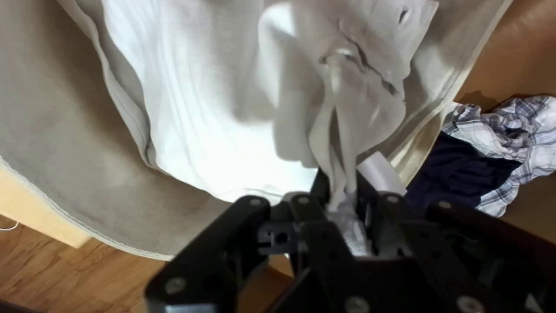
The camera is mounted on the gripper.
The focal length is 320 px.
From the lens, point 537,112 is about 63.5cm away.
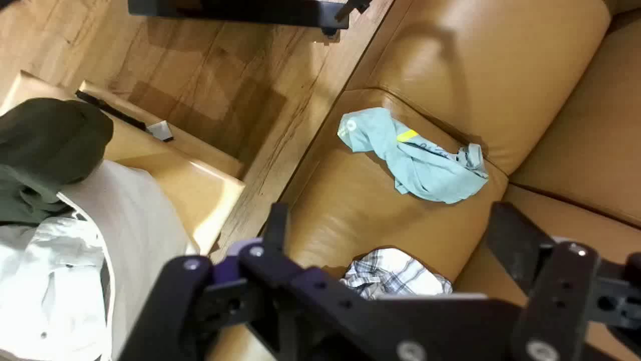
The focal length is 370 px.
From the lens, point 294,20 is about 114.6cm away.
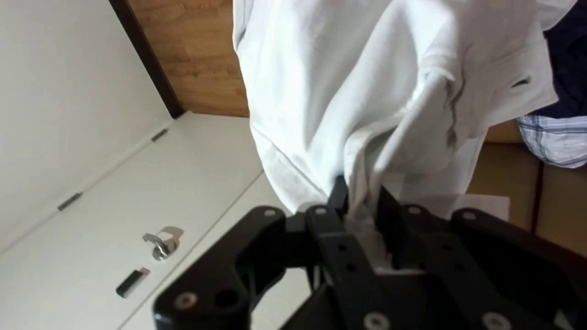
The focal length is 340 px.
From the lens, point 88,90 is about 184.9cm away.
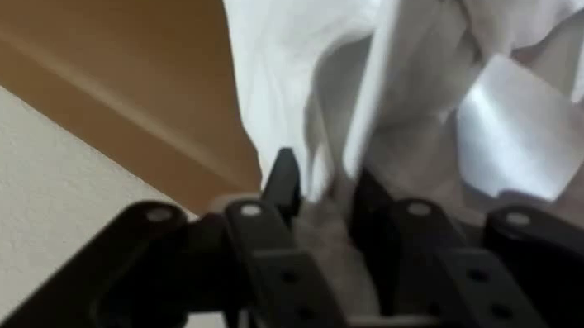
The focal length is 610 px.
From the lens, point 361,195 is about 15.2cm away.
